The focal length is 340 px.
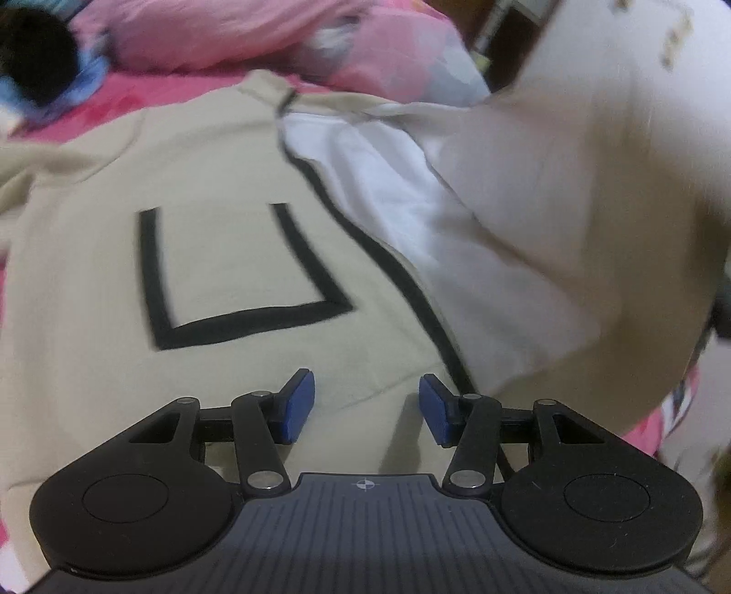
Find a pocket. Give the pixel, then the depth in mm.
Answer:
(238, 274), 197 mm

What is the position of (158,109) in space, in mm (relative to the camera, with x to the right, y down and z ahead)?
(-228, -204, 276)

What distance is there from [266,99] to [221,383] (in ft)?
1.278

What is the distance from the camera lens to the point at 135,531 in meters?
0.039

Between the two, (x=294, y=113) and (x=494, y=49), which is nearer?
(x=294, y=113)

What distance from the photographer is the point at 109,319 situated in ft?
0.461

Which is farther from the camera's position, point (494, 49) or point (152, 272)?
point (494, 49)

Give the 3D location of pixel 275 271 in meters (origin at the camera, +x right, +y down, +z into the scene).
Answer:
(-0.058, -0.017, 0.208)

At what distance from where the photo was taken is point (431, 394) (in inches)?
4.84

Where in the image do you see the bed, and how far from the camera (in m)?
(137, 89), 0.350 m

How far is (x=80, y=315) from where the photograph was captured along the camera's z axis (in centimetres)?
13.2

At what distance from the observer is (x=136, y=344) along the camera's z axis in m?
0.139

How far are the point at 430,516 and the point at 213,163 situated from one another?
302mm

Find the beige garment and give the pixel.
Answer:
(219,151)

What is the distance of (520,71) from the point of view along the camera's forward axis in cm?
161.1

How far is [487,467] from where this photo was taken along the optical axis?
6.6 centimetres

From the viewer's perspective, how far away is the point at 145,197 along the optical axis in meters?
0.206

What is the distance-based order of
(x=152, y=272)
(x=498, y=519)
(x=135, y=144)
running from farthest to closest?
(x=135, y=144)
(x=152, y=272)
(x=498, y=519)

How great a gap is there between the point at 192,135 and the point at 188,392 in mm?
261

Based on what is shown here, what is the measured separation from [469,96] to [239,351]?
61.6 cm
